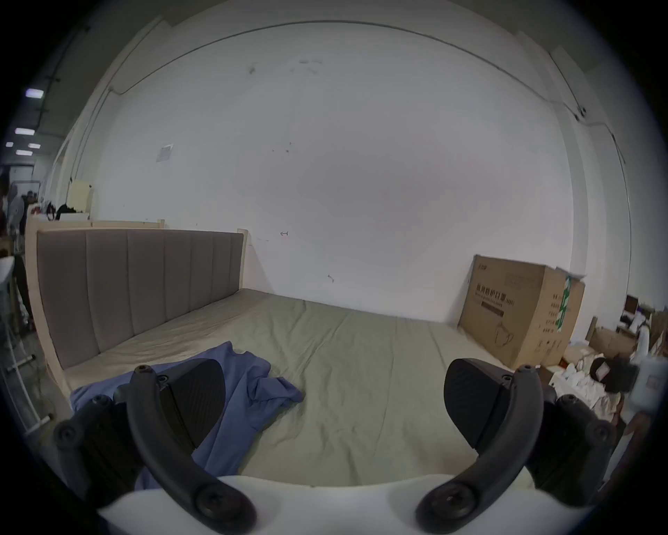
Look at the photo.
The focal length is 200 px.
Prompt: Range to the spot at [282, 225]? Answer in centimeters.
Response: 119.0 cm.

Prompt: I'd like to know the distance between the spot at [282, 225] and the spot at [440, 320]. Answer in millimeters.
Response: 1213 mm.

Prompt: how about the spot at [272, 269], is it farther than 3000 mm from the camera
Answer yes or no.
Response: No.

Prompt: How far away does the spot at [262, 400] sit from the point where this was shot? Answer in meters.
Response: 0.367 m.

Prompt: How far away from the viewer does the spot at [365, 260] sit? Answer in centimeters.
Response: 118.2 cm.

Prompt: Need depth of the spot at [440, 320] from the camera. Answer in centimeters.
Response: 118.9 cm.

